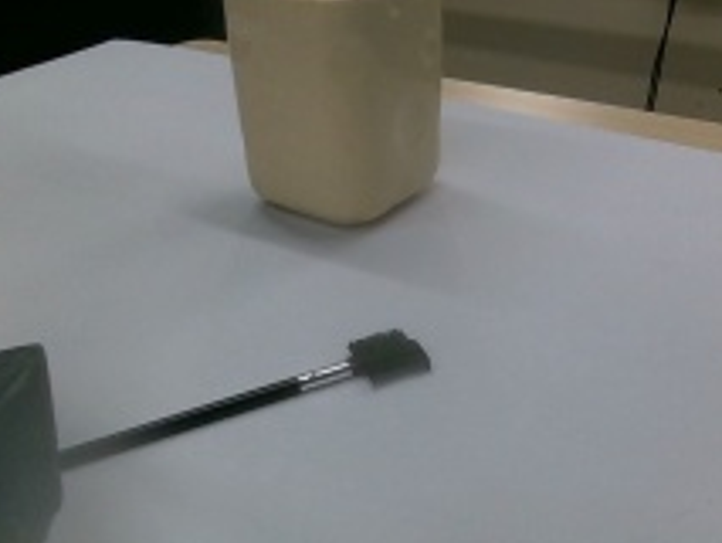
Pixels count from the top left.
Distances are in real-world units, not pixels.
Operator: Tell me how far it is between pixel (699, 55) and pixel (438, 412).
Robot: 1.398 m
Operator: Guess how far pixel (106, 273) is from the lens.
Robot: 0.347 m
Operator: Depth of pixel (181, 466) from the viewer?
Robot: 0.237 m
